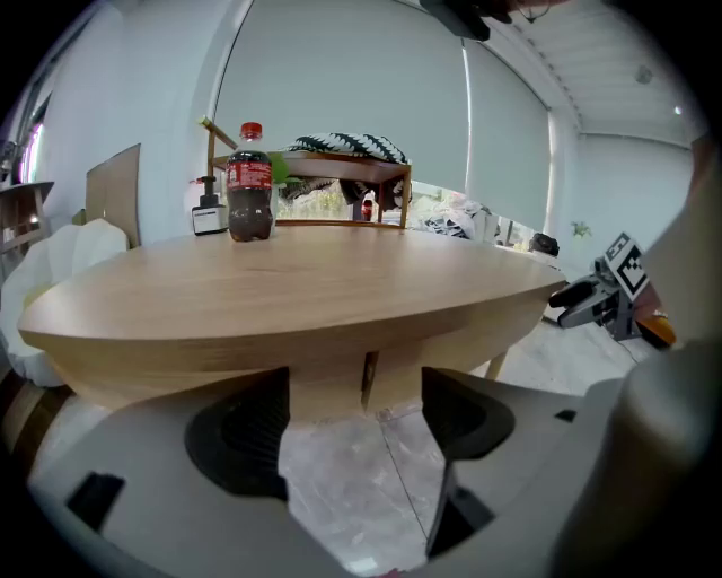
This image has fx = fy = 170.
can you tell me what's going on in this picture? it's a fisheye view from a gripper facing a wooden table in a bright room, with another gripper carrying a black and white marker off to the right.
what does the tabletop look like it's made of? light-coloured wood
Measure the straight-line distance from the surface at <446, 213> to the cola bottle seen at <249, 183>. 127.2 centimetres
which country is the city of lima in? lima is in peru.
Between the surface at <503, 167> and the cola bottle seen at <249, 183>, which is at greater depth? the surface at <503, 167>
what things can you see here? there's a table with a couple of bottles on it, a chair with a patterned cloth, a white padded seat, window blinds and some gripper parts.
